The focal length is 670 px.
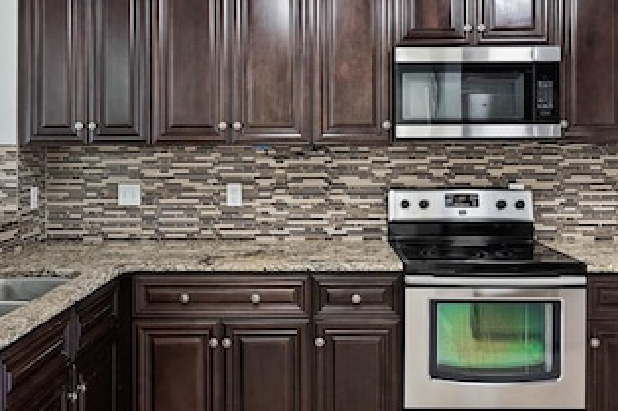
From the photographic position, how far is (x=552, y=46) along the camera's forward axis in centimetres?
305

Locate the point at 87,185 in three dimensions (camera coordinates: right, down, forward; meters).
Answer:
(-1.15, -0.11, 3.52)

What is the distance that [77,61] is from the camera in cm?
316

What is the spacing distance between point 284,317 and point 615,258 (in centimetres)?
147

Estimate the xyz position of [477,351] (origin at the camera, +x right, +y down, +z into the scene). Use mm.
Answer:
(698, 596, 2861)

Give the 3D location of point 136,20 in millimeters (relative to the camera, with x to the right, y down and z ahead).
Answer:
(-814, -877, 3126)

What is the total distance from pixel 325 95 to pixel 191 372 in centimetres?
136

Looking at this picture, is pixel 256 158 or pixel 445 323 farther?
pixel 256 158

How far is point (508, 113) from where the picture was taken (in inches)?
120

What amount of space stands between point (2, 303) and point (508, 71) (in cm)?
228

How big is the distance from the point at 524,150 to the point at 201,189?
166 cm

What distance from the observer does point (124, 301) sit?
2.92m

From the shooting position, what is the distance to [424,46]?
3068 millimetres

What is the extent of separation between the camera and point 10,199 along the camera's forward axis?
326cm

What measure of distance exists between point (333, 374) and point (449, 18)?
66.1 inches

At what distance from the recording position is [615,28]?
3.06 meters

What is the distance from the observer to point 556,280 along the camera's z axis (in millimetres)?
2828

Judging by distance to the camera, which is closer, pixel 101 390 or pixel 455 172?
pixel 101 390

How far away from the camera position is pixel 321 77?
10.2 feet

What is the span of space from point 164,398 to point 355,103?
154 cm
